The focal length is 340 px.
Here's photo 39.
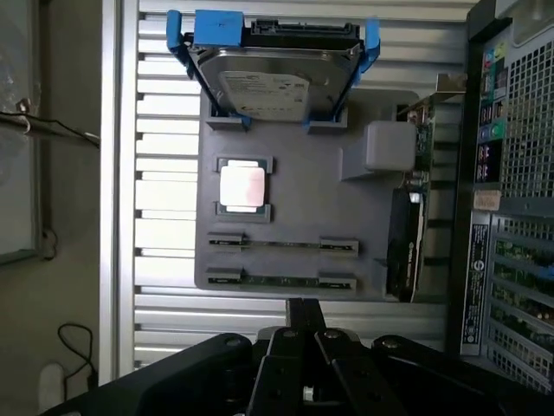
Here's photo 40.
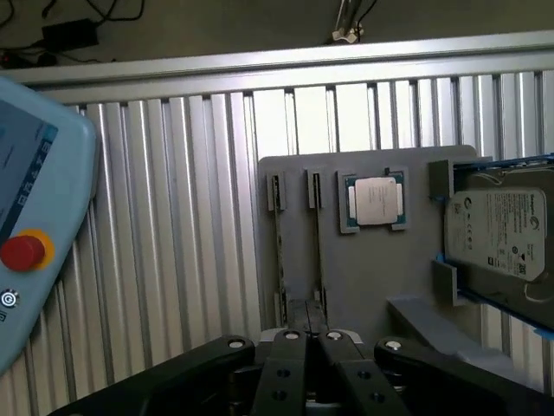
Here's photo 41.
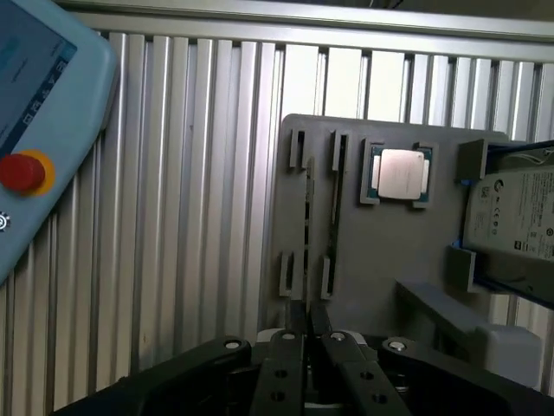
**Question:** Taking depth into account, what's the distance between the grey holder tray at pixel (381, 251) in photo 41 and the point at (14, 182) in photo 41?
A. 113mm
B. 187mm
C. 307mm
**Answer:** C

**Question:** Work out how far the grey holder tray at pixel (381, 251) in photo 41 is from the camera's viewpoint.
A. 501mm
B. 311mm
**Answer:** B

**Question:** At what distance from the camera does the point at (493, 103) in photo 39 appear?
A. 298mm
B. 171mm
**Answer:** A

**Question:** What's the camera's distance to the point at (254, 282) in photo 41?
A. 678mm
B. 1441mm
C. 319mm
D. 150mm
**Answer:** C

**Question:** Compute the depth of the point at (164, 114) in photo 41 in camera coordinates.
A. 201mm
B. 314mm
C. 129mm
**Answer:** B

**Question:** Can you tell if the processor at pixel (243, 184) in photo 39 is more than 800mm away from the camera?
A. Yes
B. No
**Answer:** B

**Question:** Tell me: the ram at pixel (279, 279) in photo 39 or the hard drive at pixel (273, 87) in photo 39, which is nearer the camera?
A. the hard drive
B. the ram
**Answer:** A

